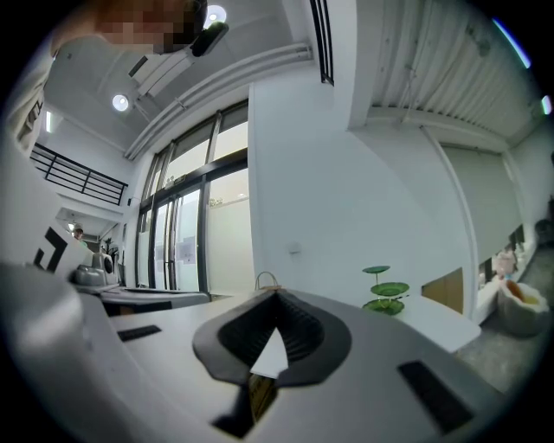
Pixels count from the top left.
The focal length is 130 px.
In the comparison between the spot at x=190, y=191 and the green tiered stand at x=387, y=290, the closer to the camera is the green tiered stand at x=387, y=290.
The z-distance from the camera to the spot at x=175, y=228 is 6.5 ft.
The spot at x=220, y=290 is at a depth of 5.1 ft.
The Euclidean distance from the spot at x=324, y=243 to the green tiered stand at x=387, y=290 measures 1.9 ft.
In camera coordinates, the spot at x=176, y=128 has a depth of 8.7 ft.
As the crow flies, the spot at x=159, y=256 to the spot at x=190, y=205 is 4.1 ft.
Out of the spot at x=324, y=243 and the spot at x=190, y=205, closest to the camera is the spot at x=324, y=243.
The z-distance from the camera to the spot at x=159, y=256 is 6.5 ft.
